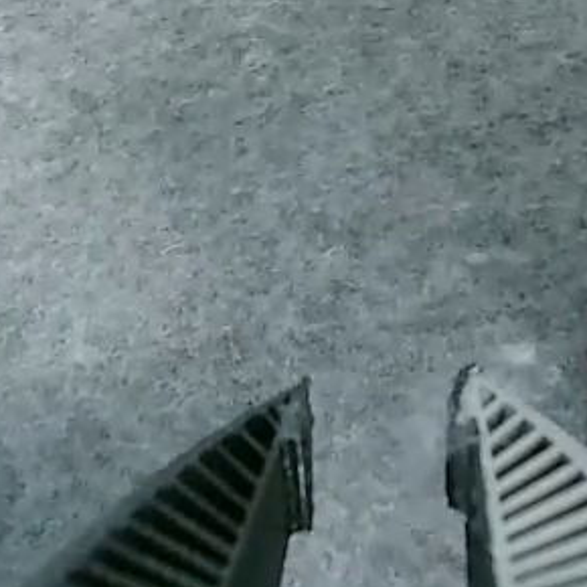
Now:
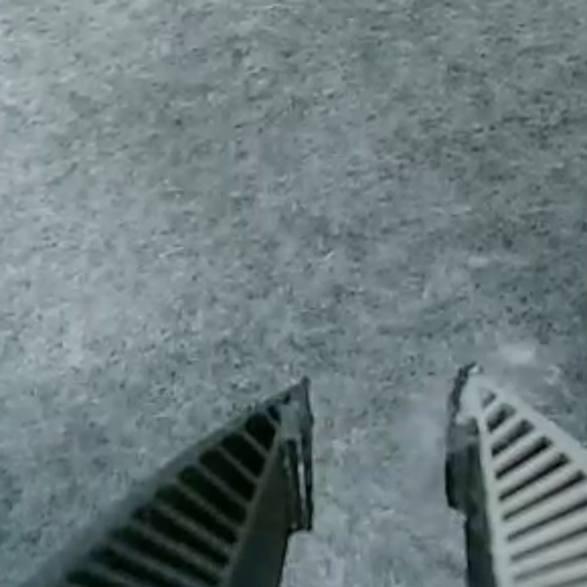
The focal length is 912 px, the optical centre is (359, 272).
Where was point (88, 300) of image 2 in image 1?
[89, 296]
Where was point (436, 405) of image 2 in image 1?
[436, 403]
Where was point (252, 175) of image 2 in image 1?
[252, 171]
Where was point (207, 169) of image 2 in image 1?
[207, 165]
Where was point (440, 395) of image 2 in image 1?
[440, 393]
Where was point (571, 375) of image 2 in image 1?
[569, 371]
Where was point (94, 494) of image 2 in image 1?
[96, 489]
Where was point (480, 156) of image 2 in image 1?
[479, 153]
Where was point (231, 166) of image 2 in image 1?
[232, 163]
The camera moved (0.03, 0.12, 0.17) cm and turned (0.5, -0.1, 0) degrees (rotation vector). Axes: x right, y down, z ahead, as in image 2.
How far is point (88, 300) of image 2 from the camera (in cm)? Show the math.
Match in image 1: (89, 296)
Lens distortion: small
Without the rotation = (89, 296) rotated by (-0.5, 0.1, 0) degrees = (91, 304)
Shift in y = 304 - 300 = 4 px, too small to triangulate
Estimated depth ≈ 22.7 cm
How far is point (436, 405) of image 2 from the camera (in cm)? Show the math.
Match in image 1: (436, 403)
Lens distortion: small
Without the rotation = (436, 403) rotated by (-0.5, 0.1, 0) degrees = (438, 411)
Shift in y = 411 - 405 = 6 px, too small to triangulate
Estimated depth ≈ 20.4 cm
